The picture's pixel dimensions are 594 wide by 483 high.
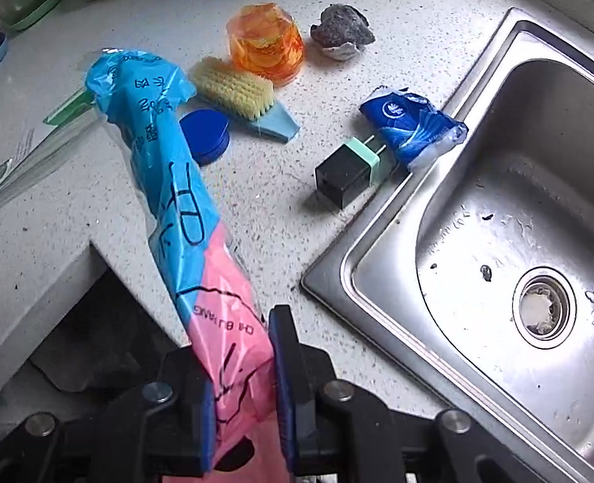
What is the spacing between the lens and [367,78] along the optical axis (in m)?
0.307

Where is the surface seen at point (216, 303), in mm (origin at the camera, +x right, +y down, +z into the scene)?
(-19, 15, 89)

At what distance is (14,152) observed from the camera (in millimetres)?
322

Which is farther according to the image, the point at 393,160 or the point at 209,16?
the point at 209,16

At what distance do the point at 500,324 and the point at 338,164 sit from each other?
0.301m

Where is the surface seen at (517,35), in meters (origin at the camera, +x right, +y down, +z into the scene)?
(0.248, -0.213, 0.320)

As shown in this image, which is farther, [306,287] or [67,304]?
[67,304]

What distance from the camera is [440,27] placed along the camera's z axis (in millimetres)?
326

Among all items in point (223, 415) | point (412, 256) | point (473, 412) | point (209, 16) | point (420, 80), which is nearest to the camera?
point (223, 415)

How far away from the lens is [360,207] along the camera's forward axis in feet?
0.860

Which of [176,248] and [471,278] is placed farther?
[471,278]

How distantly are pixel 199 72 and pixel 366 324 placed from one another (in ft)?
0.790

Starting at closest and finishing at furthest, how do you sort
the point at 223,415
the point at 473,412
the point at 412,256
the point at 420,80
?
the point at 223,415 → the point at 473,412 → the point at 412,256 → the point at 420,80

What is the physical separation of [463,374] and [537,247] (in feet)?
1.003

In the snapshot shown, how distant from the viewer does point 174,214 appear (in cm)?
9.3

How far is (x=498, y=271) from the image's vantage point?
421 millimetres

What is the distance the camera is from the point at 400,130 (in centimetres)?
25.5

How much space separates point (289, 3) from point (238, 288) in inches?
14.83

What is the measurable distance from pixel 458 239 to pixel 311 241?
0.855 ft

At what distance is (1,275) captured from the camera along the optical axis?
27.1cm

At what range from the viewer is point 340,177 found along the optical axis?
24.3 cm

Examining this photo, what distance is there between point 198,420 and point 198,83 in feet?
0.932

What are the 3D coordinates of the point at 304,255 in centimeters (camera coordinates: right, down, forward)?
(0.5, 0.9, 25.4)
